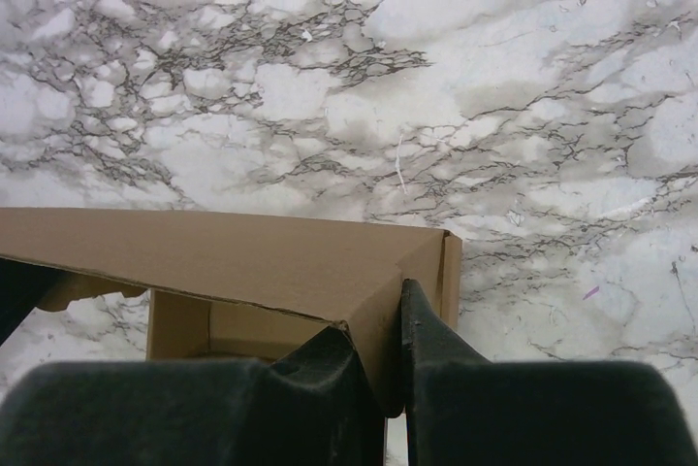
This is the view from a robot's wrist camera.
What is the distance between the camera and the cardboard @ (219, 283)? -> 11.7 cm
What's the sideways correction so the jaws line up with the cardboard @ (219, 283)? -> 4.9 cm left
